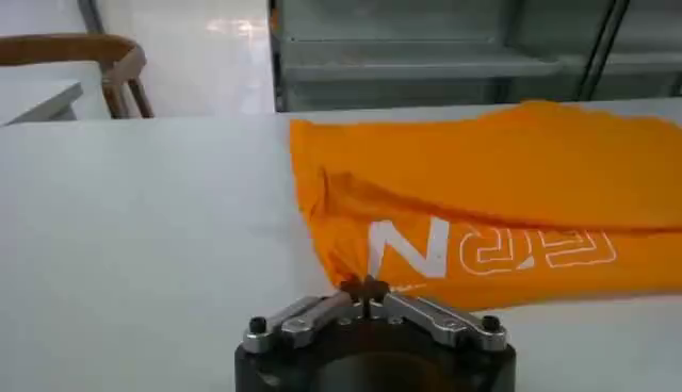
More than 500 mm between the camera and the lettering at pixel (485, 248)?
[A] No
[B] Yes
=> A
i need the depth for the orange fabric at pixel (501, 203)
[A] 1329 mm
[B] 509 mm
[C] 315 mm
[D] 823 mm
=> C
How far away from the viewer does the point at (398, 63) sit?
[A] 1093 mm
[B] 596 mm
=> A
What is the Euclidean distance between the orange fabric at pixel (501, 203) and the point at (441, 216)?
[A] 63 mm
[B] 135 mm
[C] 290 mm
[D] 623 mm
=> A
The point at (614, 94) or the point at (338, 36), farther from camera?
[A] the point at (614, 94)
[B] the point at (338, 36)
=> A
How far back from the point at (224, 354) is the point at (545, 222) along the optical axis?
[A] 50 mm
[B] 101 mm
=> B
